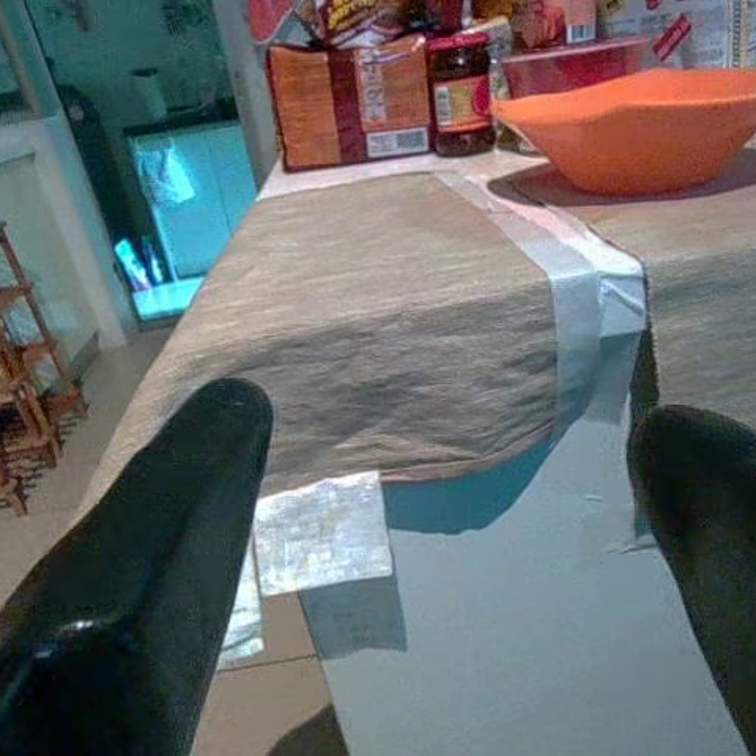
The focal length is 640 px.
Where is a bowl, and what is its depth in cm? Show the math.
Position in the image: (561, 70)
Opposite edges: (505, 78), (642, 56)
Span in the image = √((642 − 505)² + (78 − 56)²) = 139 px
Physical span ≈ 11.2 cm
Depth = focal length × physical span ÷ span in the image = 640 × 11.2 ÷ 139 = 51.6 cm
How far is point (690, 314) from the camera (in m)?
0.30
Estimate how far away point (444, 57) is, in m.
0.59
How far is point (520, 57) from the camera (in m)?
0.53
